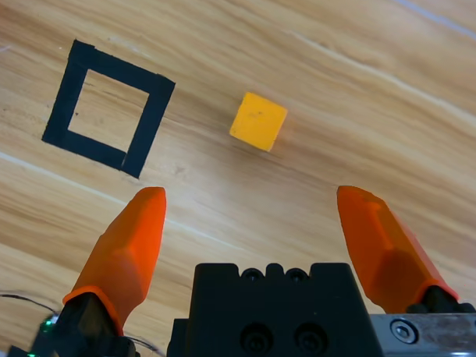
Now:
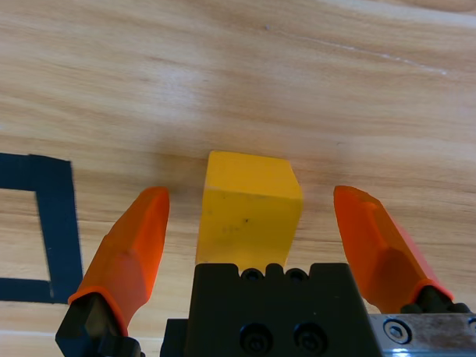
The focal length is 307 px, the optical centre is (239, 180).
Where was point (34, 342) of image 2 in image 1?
[90, 200]
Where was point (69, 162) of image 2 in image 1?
[174, 84]
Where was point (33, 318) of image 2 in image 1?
[101, 179]
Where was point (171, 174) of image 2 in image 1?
[221, 104]
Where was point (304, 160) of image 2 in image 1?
[289, 115]
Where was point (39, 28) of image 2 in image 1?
[191, 22]
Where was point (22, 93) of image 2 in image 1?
[170, 45]
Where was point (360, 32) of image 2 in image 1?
[323, 61]
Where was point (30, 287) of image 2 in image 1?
[112, 154]
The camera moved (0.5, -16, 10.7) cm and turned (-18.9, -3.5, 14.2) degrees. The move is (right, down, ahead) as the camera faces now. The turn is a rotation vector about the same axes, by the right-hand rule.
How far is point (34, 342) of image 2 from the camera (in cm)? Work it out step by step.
In image 1: (90, 200)
Lens distortion: small
Corrected for the turn = (90, 200) rotated by (18.9, 3.5, -14.2) degrees = (107, 133)
Shift in y = 133 - 342 = -209 px
Pixels from centre = 133 - 180 = -47 px
Depth = (focal length × move down - pixels from centre × move ahead) / shift = (307 × (-16) - (-47) × 10.7) / (-209) = (-4912 - (-502.9)) / (-209) = -4409.1 / (-209) = 21.1 cm
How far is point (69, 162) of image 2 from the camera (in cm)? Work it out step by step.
In image 1: (174, 84)
Lens distortion: small
Corrected for the turn = (174, 84) rotated by (18.9, 3.5, -14.2) degrees = (146, -20)
Shift in y = -20 - 162 = -182 px
Pixels from centre = -20 - 180 = -200 px
Depth = (focal length × move down - pixels from centre × move ahead) / shift = (307 × (-16) - (-200) × 10.7) / (-182) = (-4912 - (-2140)) / (-182) = -2772 / (-182) = 15.2 cm
